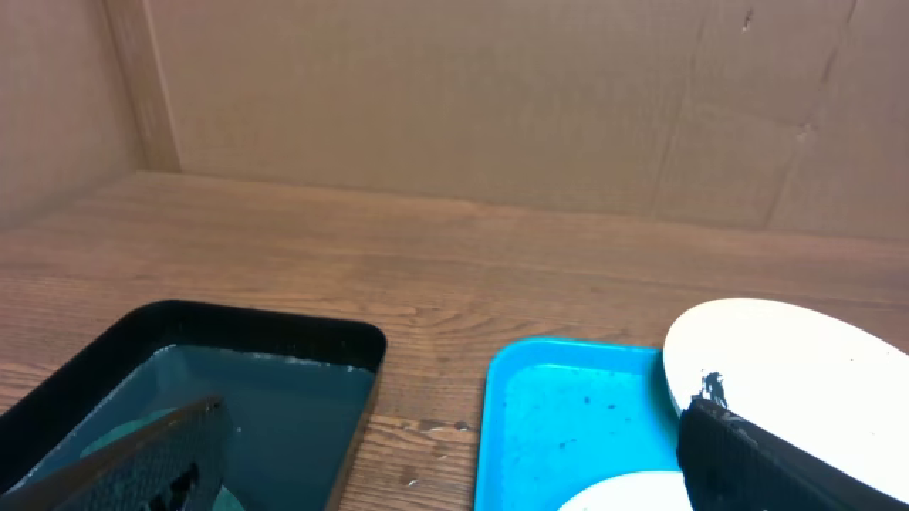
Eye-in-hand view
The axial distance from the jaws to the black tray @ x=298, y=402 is 0.159 metres.
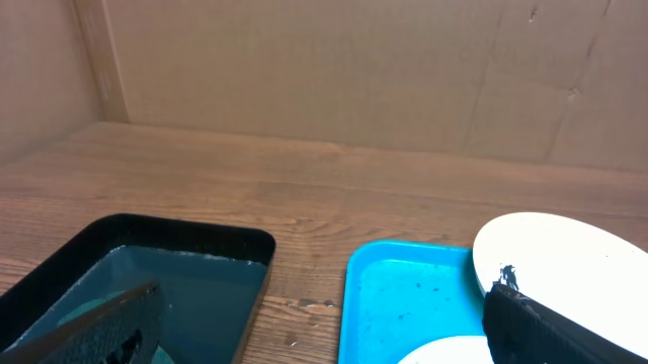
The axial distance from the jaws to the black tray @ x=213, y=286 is 0.159 metres.
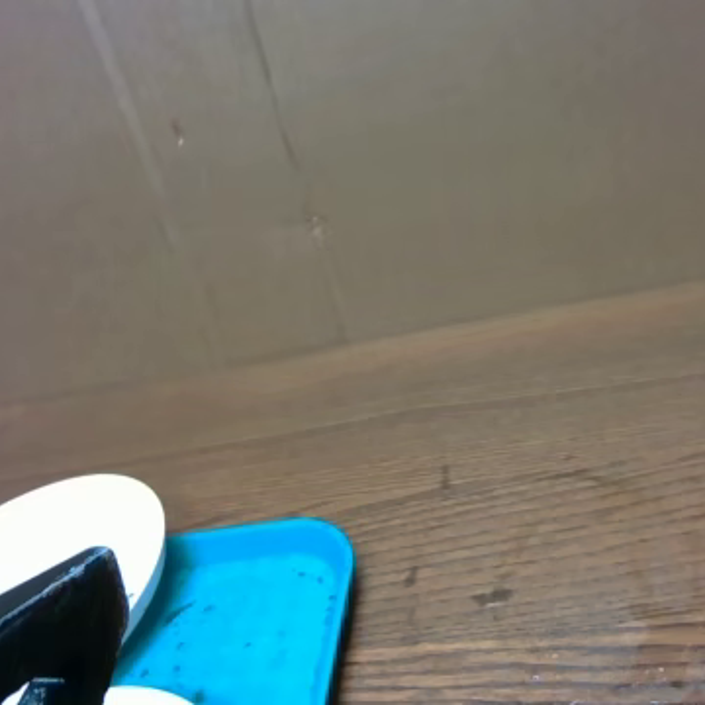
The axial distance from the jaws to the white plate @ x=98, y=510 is 0.264 metres.
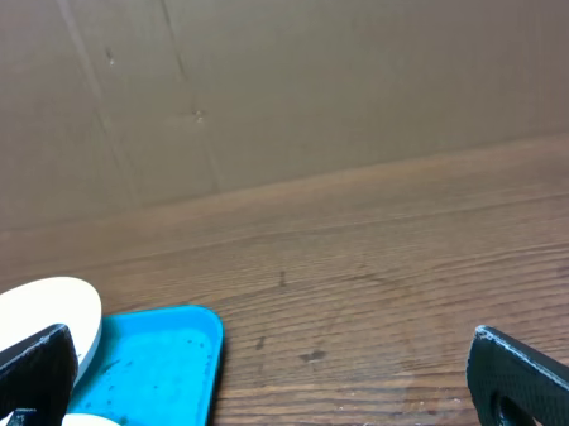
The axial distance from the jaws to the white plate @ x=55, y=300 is 0.265 metres.
